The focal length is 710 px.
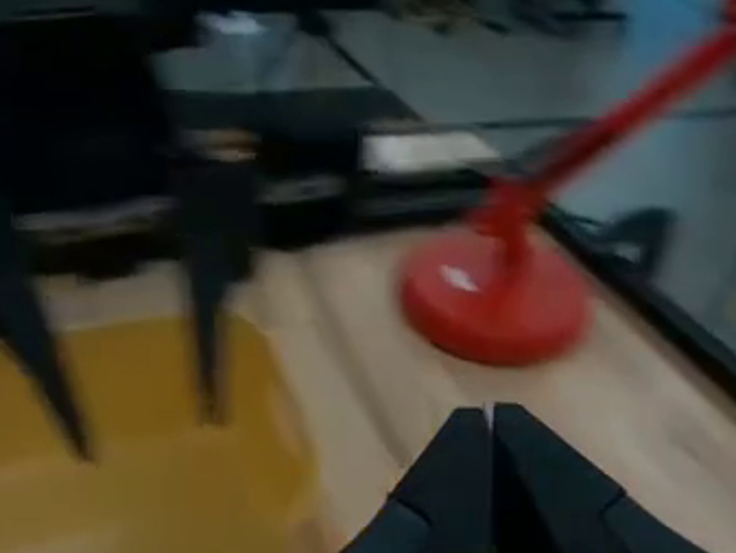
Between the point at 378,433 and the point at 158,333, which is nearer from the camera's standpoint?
the point at 158,333

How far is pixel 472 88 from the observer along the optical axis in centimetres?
347.8

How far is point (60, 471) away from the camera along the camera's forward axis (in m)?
0.376

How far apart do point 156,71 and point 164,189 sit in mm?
38

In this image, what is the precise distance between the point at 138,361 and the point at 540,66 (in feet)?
12.649

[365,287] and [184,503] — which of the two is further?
[365,287]

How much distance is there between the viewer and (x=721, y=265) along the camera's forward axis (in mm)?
2318

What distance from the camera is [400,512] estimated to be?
0.070 metres

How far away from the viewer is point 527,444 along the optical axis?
3.43 inches

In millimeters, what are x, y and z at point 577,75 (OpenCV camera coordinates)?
(1133, -1080, 3837)

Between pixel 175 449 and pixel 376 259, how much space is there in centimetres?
24.8

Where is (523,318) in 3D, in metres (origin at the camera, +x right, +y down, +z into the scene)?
(0.110, 0.030, 0.497)

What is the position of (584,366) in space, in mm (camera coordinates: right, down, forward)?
(153, 64, 495)

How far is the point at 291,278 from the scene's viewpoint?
551mm

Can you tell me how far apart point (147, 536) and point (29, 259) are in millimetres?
192

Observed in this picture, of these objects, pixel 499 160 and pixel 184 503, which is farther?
pixel 499 160

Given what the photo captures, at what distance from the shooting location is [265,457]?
0.382 meters

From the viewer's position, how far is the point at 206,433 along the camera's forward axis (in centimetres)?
40.5

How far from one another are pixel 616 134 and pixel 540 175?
0.059 m

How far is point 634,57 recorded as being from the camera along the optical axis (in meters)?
4.187

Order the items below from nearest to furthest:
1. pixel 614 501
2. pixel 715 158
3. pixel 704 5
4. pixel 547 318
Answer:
pixel 614 501 → pixel 547 318 → pixel 715 158 → pixel 704 5

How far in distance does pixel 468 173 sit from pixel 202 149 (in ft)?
1.609

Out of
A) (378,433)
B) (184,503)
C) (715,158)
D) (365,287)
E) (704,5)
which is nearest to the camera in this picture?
(184,503)
